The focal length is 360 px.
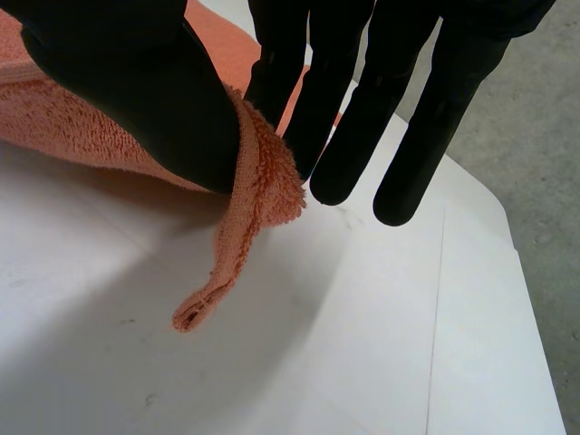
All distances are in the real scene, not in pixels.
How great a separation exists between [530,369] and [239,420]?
272mm

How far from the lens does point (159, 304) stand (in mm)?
169

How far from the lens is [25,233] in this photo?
159 millimetres

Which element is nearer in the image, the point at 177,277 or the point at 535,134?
the point at 177,277

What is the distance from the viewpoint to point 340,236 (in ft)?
0.919

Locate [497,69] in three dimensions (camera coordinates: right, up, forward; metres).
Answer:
(0.323, 0.222, 0.541)

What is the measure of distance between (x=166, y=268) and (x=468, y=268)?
0.993 ft

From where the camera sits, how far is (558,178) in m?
0.575

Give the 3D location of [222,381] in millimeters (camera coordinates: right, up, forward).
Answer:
(-29, -75, 161)

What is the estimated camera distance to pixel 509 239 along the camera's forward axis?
49.0 centimetres

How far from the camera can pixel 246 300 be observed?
19.6 centimetres

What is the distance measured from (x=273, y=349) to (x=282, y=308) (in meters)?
0.026

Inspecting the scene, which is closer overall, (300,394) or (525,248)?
(300,394)

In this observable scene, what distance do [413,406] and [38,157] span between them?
25.1 cm

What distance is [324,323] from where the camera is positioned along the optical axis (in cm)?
21.5

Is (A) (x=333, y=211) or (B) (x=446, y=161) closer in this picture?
(A) (x=333, y=211)

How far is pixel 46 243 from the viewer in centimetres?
16.0
